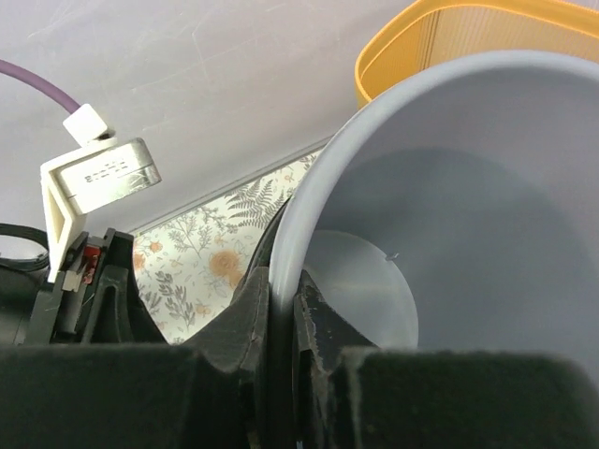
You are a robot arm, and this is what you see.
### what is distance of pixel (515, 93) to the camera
16.6 cm

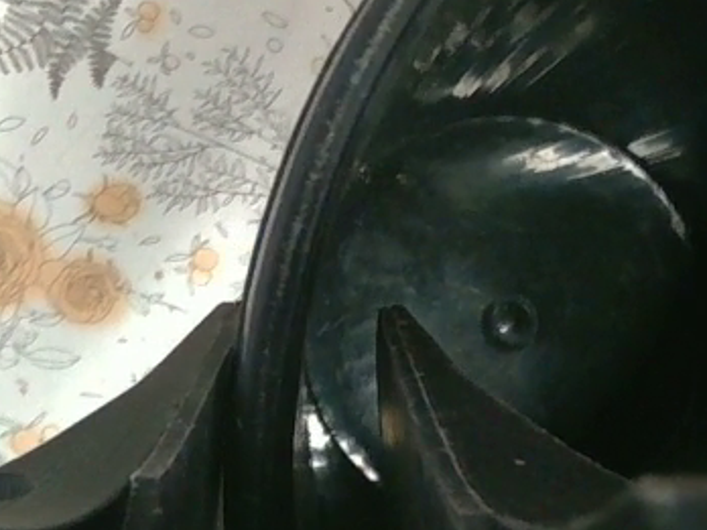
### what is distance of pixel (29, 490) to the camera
7.3 cm

